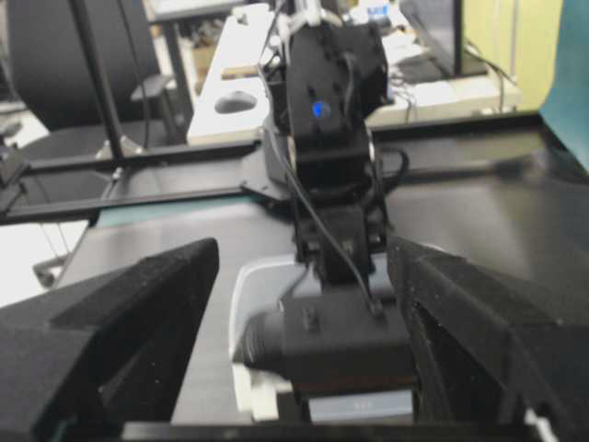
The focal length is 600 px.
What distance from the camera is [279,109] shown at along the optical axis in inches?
18.30

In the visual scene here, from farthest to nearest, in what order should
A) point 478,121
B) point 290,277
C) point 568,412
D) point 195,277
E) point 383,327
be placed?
point 478,121 > point 290,277 > point 383,327 > point 195,277 > point 568,412

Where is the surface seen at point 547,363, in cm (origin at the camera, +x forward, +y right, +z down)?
(7.8, 3.4, 1.8)

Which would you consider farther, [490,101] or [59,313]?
[490,101]

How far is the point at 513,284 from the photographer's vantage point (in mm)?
106

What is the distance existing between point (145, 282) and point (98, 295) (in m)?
0.01

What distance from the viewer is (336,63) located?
38.7cm

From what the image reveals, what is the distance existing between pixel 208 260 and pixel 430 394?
6.0cm

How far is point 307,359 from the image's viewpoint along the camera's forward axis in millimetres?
289

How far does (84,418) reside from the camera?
83 mm

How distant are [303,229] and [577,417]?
1.018 ft

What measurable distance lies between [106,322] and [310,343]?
20.7 centimetres

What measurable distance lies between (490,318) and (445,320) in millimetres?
21

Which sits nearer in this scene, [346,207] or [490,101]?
[346,207]

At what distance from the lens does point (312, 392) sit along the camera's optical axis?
304 millimetres

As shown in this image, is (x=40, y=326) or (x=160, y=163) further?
(x=160, y=163)

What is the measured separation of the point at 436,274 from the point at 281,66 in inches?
13.91

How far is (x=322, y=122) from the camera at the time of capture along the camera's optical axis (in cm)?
37.6

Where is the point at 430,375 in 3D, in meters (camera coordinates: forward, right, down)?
(0.124, 0.029, 0.030)

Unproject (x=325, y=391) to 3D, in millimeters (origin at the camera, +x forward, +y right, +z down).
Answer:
(302, 17, 82)

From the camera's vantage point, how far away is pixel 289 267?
1.784ft

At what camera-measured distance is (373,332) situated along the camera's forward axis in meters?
0.29

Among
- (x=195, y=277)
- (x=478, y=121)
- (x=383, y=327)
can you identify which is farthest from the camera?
(x=478, y=121)
